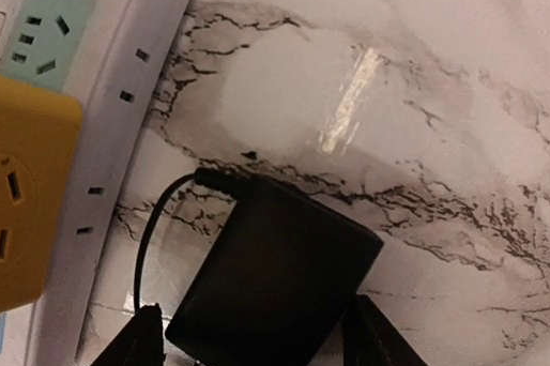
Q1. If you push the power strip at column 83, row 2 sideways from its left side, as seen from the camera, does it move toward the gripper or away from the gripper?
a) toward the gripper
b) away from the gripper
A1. a) toward the gripper

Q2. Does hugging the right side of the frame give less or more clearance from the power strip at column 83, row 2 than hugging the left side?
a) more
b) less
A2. a) more

